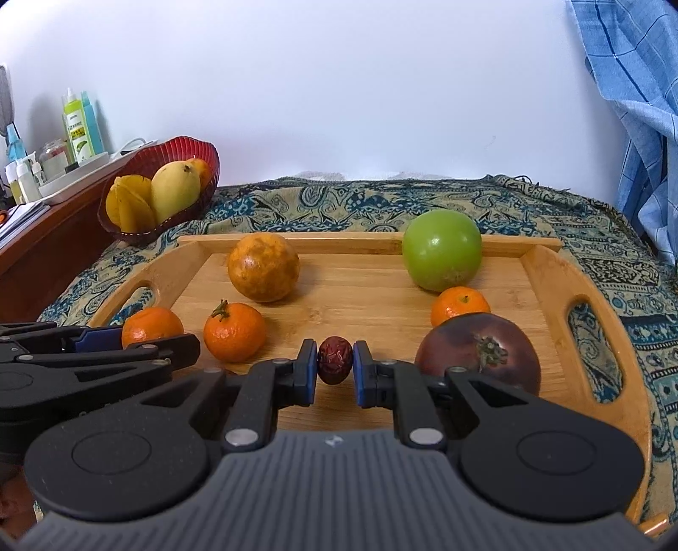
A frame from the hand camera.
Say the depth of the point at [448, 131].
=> 19.6 inches
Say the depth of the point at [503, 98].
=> 17.3 inches
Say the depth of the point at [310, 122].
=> 21.2 inches
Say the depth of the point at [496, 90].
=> 17.1 inches
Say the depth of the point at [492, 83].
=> 16.9 inches
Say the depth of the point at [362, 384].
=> 3.9 inches
